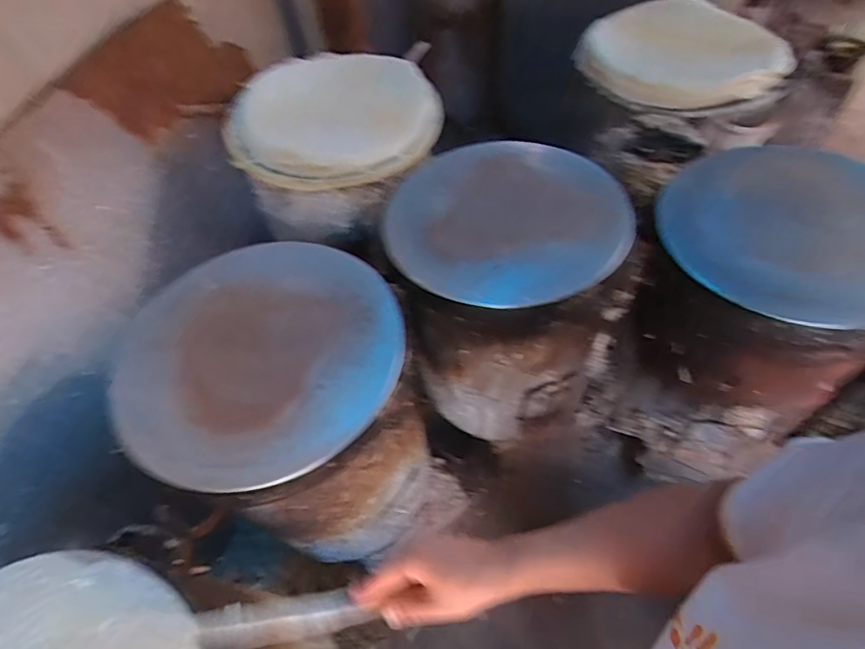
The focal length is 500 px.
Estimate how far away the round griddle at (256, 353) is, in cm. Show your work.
Opposite edges: (112, 367), (403, 367)
True size: about 38.7 cm
Size in the image = 403 - 112 = 291 px
Depth = focal length * true size / size in the image = 500 * 38.7 / 291 = 66.5 cm
